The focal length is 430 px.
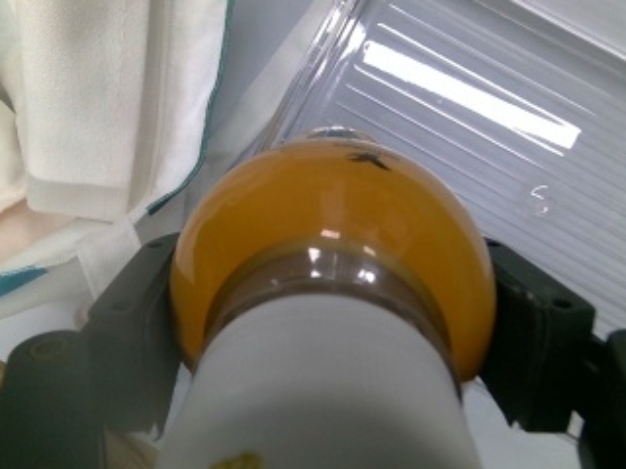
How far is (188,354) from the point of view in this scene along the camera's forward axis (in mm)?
80

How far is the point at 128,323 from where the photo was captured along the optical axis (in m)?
0.07

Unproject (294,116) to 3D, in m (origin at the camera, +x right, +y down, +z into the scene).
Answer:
(-0.010, -0.063, 0.228)

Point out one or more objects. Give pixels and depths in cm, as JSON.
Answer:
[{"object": "orange bottle", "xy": [335, 255], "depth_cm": 6.8}]

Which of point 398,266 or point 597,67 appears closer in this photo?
point 398,266

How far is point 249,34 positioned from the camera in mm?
221

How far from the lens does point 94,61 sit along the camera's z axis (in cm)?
15.7

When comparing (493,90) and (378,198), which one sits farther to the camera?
(493,90)

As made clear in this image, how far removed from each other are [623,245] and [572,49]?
0.341ft

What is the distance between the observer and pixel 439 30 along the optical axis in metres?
0.22

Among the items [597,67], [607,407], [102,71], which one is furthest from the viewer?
[597,67]

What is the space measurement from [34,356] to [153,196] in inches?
5.36

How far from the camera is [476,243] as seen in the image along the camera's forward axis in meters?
0.08

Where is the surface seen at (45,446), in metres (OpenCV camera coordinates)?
(-0.031, 0.025, 0.047)

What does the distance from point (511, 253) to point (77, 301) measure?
261 mm

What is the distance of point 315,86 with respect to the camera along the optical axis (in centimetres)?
22.4

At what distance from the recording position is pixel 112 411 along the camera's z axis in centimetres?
6.9
